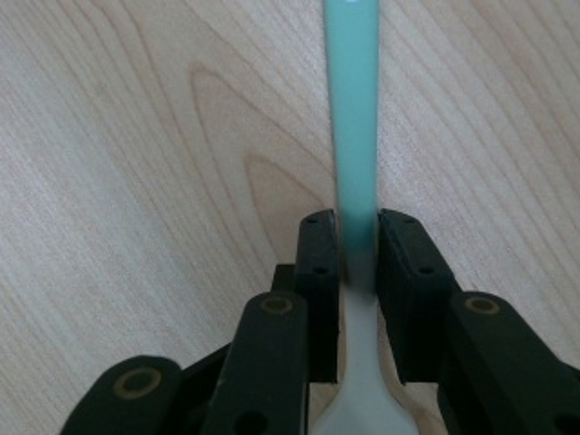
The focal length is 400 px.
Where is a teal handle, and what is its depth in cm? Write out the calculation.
Location: (357, 198)
Edge pixels: (332, 131), (376, 131)
Span in the image = 376 - 332 = 44 px
Actual span: about 1.1 cm
Depth = focal length * actual span / span in the image = 400 * 1.1 / 44 = 10.0 cm
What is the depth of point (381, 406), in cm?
10.2
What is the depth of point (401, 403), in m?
0.10
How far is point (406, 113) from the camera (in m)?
0.11
